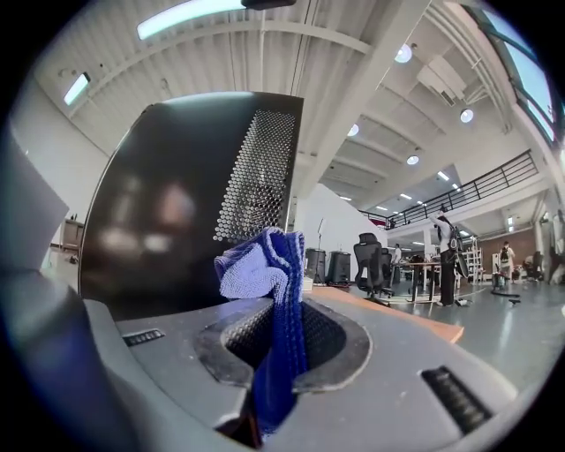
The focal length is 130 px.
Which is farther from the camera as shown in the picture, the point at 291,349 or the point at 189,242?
the point at 189,242

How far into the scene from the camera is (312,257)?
11.590 feet

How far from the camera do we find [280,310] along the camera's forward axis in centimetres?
9.2

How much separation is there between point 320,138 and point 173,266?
2.566 metres

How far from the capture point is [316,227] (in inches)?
157.47

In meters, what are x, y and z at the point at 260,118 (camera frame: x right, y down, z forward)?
(-0.037, -0.160, 0.160)

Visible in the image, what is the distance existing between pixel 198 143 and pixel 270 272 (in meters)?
0.178

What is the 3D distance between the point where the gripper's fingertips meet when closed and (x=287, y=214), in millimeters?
74

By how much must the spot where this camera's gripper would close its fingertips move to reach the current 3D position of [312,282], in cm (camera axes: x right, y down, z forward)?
(20.2, 36.2, 85.9)

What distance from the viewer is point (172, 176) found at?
0.406 ft

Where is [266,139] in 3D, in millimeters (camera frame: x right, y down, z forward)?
(-26, -114, 152)

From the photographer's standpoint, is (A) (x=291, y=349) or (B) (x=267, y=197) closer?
(A) (x=291, y=349)

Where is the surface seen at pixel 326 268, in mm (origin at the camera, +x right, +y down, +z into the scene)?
(1190, 1209, 3820)

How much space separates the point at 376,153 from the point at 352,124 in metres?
3.870

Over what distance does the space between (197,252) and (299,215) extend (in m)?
3.816

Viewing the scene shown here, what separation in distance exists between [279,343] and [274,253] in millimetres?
71

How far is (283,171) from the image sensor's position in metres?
0.146

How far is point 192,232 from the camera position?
126 millimetres

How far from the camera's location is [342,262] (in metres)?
3.713

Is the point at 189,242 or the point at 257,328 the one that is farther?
the point at 189,242

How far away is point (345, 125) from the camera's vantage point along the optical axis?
1431 mm

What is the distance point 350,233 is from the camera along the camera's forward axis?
14.070 feet

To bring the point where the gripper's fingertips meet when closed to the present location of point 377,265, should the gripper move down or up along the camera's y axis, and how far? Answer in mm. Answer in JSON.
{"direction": "down", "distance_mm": 492}

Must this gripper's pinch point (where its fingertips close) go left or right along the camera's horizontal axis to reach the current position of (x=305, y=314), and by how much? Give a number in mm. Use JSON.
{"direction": "right", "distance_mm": 21}

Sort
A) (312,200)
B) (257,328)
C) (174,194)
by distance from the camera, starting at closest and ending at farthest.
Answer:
(257,328) → (174,194) → (312,200)

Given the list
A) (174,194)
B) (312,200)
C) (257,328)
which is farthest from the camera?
(312,200)

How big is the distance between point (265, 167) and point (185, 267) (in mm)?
140
